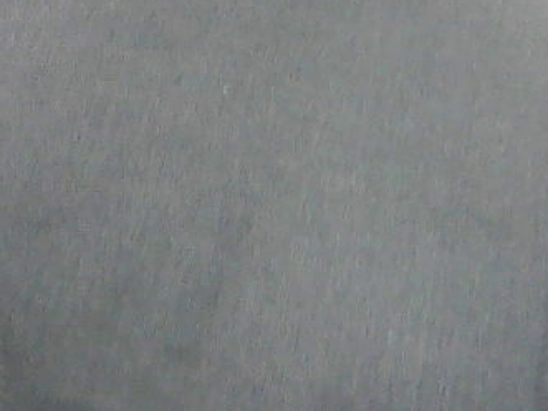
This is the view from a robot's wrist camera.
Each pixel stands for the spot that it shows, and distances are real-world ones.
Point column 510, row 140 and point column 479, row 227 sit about 4 cm from each other.
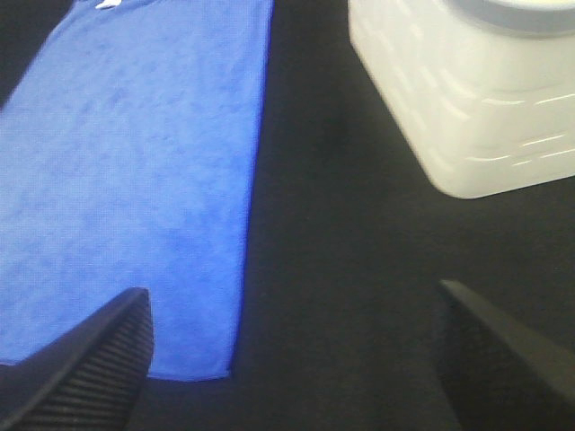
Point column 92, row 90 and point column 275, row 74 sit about 23 cm from each other.
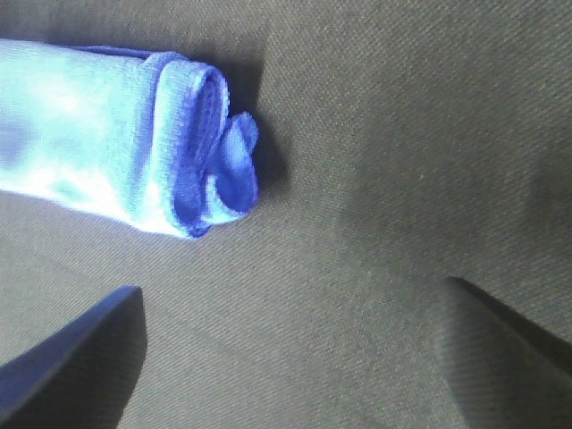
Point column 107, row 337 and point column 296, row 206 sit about 11 cm from each other.
